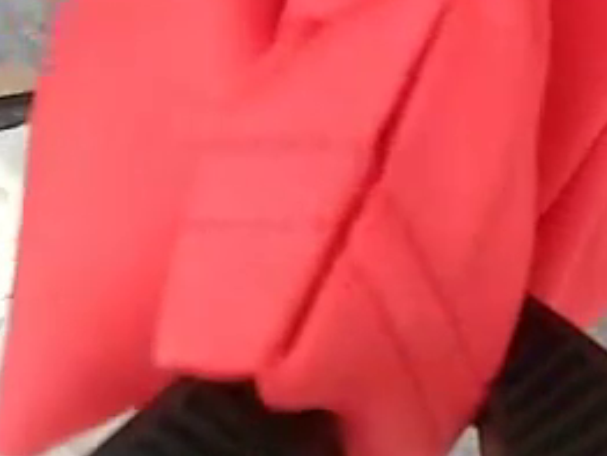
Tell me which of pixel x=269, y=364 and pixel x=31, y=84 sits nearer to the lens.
Pixel x=269, y=364
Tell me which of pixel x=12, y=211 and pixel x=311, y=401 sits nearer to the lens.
Pixel x=311, y=401
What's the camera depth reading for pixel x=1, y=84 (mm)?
~223 mm
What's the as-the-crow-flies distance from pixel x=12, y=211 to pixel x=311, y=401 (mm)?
~120 mm
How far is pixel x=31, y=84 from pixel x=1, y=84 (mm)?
~6 mm
